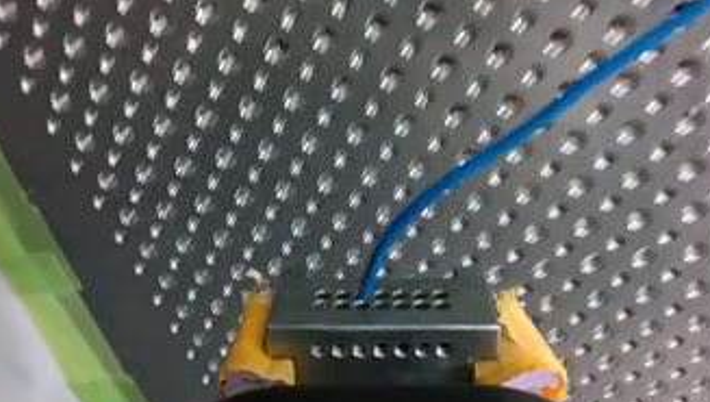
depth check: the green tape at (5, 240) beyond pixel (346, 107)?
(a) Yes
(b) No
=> a
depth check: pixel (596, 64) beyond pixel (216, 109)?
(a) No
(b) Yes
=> a
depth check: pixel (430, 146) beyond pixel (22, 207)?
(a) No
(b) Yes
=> a
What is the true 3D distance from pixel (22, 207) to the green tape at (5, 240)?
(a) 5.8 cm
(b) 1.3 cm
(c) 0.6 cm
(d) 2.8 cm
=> d
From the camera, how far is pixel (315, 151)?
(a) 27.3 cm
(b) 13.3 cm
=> a
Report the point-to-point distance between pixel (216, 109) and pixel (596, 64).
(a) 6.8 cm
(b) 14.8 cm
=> b
